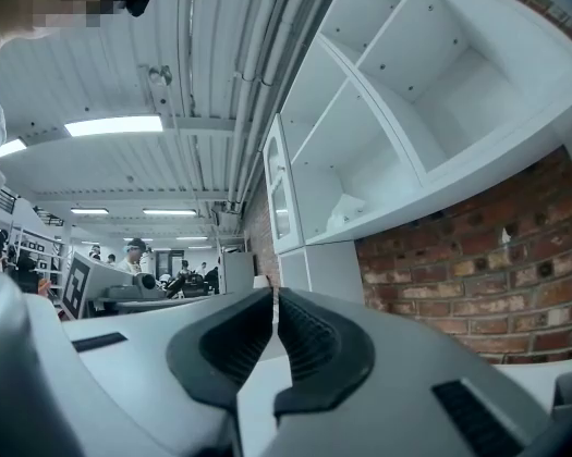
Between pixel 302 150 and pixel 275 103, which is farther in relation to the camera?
pixel 275 103

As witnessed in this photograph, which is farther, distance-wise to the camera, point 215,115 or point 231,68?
point 215,115

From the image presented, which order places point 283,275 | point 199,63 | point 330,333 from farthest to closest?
point 199,63
point 283,275
point 330,333

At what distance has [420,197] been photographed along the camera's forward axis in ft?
0.68

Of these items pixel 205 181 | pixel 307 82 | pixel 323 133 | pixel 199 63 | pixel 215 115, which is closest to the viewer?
pixel 323 133

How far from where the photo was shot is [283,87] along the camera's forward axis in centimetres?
104.9

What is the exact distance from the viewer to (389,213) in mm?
271

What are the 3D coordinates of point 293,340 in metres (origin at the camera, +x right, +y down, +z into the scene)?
(0.005, 0.069, 0.093)

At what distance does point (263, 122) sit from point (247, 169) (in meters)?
0.82

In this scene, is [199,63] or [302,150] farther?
[199,63]

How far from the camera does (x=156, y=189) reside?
111.68 inches

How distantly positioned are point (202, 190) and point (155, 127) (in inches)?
84.87

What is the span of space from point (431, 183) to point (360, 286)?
0.51 metres

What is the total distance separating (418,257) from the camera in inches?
18.13

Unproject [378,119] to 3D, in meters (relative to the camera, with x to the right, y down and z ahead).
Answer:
(0.178, -0.201, 0.248)

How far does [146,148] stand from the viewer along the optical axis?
1.75 m

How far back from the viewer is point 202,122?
5.020 ft

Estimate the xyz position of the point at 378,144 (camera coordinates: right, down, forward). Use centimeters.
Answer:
(33.0, -28.9, 49.3)

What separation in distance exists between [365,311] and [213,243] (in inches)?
171.88

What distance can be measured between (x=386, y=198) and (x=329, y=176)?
0.875ft

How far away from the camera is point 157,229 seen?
3.60 m

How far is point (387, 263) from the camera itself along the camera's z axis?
581mm

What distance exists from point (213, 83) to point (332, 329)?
6.472 feet
